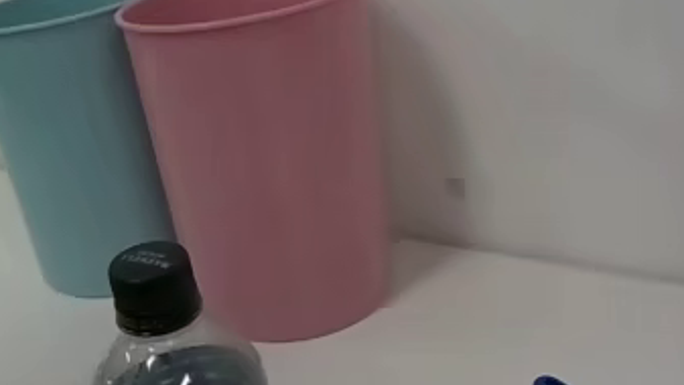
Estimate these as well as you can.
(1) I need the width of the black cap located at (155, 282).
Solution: 3.0 centimetres.
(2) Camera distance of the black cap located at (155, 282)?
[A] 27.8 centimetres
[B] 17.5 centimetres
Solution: A
